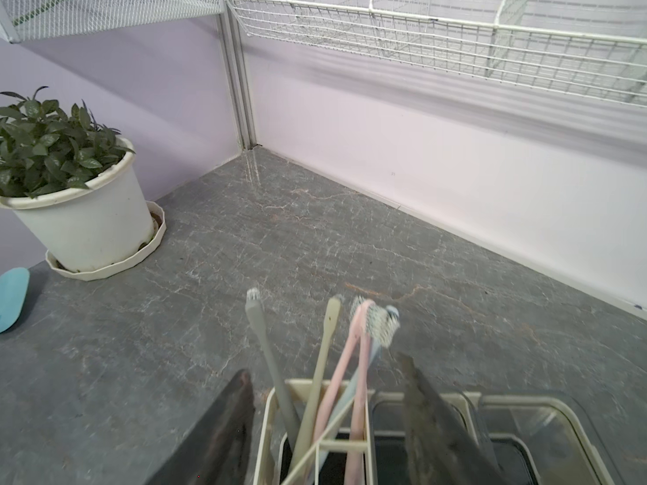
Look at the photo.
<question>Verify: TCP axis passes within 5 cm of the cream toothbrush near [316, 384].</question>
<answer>no</answer>
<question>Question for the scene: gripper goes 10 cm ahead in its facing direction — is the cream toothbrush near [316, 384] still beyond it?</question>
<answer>no</answer>
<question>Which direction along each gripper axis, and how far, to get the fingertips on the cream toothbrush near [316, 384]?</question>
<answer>left: 0.8 cm, down: 11.1 cm and forward: 8.3 cm</answer>
